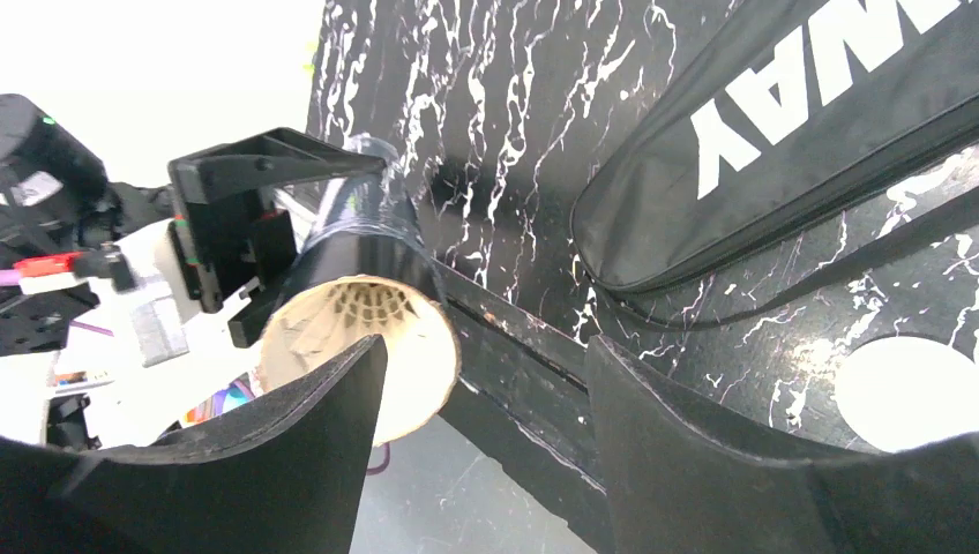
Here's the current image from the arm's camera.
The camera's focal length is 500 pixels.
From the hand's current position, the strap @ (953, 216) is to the right.
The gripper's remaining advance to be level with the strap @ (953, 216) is 3.6 in.
